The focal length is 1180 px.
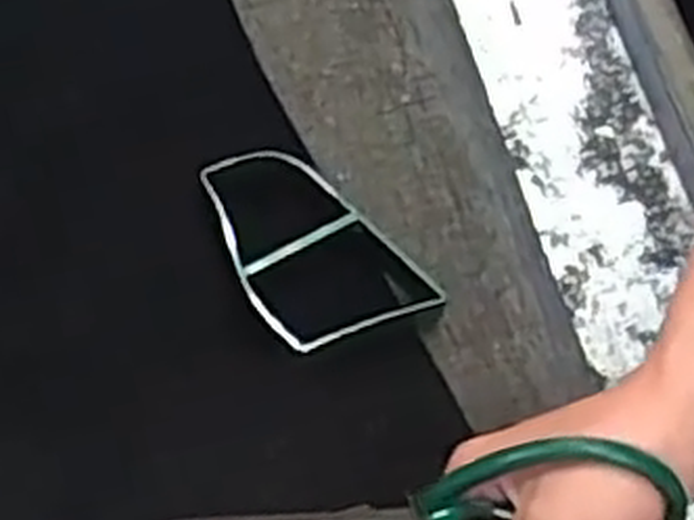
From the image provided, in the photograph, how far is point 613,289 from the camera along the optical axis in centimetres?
60.7

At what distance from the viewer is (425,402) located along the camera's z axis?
0.552 m

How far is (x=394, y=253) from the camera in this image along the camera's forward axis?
1.778 feet

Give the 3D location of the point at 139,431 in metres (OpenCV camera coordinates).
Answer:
(-0.095, 0.078, 0.537)

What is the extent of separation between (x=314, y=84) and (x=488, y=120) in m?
0.092

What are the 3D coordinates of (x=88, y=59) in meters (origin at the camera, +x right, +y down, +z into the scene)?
(-0.130, -0.101, 0.592)

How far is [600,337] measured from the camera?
59.7 cm

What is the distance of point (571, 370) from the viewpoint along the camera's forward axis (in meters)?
0.548

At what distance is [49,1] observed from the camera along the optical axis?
1.996ft

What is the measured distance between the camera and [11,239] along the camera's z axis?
1.795 ft

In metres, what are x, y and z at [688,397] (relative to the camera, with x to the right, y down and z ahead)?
(0.123, 0.050, 0.432)

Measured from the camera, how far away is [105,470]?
53.1 centimetres

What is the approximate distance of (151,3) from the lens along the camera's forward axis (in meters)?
0.616
